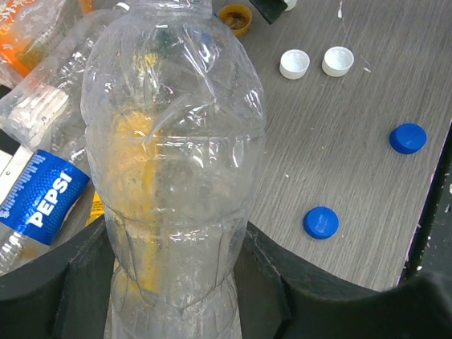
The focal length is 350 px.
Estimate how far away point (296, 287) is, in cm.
7.3
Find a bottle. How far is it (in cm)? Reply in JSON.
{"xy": [174, 115], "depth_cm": 9.0}
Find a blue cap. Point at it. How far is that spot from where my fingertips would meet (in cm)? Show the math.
Where the fingertips would meet: pixel (170, 223), depth ≈ 14.9 cm
Blue cap: pixel (409, 135), depth ≈ 34.3 cm
Ahead = object depth − fingertip depth = 34.3 − 14.9 = 19.4 cm
Right of the fingertips ≈ 23.4 cm
Down from the fingertips ≈ -6.3 cm
Straight-line distance = √(ahead² + right² + down²) = √(19.4² + 23.4² + (-6.3)²) = 31.0 cm
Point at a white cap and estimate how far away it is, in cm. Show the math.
Position in the image: (295, 61)
Edge pixels: (294, 49), (294, 79)
Size in the image = 79 − 49 = 30 px
Physical size ≈ 3.4 cm
Distance = focal length × physical size ÷ size in the image = 350 × 3.4 ÷ 30 = 39.7 cm
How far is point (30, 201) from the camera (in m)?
0.312
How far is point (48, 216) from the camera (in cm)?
31.6
